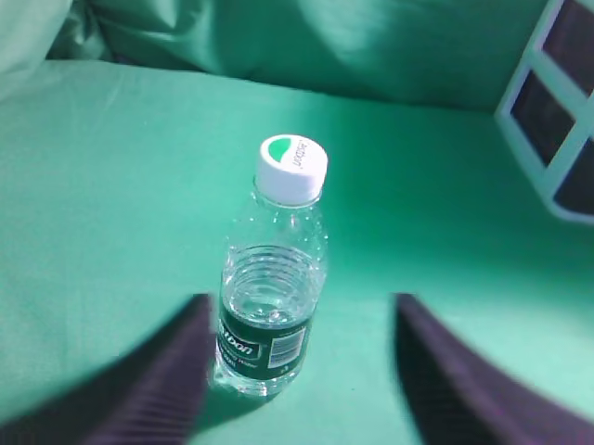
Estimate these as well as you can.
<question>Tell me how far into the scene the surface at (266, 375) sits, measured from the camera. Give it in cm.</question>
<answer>The surface at (266, 375) sits about 27.8 cm away.</answer>
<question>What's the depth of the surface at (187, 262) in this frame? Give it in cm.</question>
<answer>Depth: 39.3 cm.</answer>
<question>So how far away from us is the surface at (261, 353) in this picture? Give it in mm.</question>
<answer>I'd estimate 262 mm.</answer>
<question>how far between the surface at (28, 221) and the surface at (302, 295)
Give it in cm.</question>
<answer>Around 28.6 cm.</answer>
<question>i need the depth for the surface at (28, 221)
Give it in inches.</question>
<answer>Roughly 15.8 in.</answer>
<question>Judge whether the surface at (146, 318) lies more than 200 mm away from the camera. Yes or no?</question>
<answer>Yes.</answer>
